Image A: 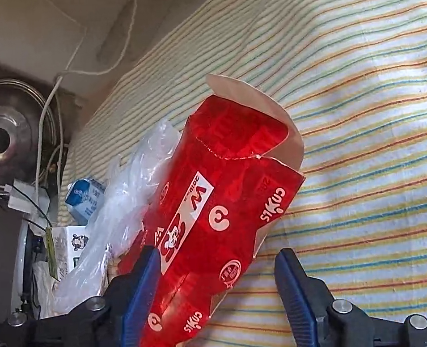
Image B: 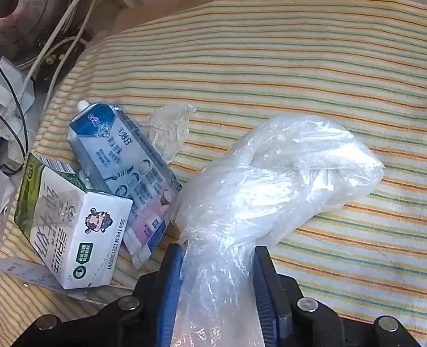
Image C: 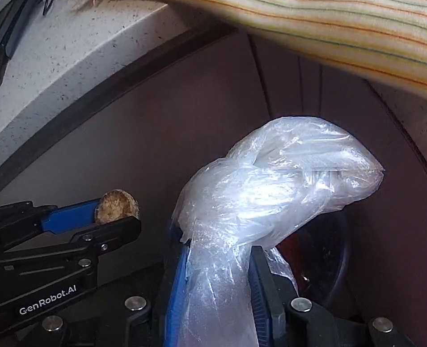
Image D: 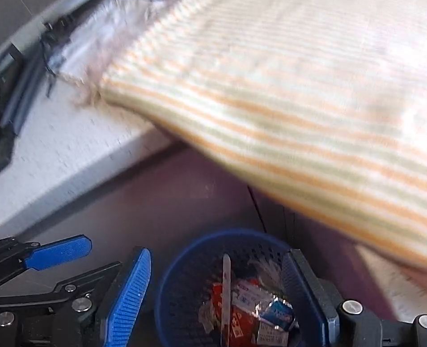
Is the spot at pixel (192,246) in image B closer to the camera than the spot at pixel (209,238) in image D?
yep
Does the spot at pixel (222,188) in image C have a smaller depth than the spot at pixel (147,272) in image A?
nope
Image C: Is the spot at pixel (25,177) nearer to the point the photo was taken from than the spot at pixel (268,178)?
nope
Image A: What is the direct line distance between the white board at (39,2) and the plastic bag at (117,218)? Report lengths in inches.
16.8
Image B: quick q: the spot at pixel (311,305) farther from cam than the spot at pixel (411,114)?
nope
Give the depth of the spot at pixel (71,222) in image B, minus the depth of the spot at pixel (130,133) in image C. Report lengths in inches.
-6.2
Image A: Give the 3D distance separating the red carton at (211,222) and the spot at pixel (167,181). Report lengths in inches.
2.1
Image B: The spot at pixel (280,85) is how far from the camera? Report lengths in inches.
7.0
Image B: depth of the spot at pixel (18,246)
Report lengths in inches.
9.4
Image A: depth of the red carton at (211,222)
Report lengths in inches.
4.5
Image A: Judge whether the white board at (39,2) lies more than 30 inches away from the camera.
nope
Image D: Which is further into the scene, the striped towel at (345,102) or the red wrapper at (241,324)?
red wrapper
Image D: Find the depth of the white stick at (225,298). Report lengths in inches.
19.4
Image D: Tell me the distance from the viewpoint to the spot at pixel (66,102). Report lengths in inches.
11.6
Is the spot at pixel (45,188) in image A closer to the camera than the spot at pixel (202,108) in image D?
nope
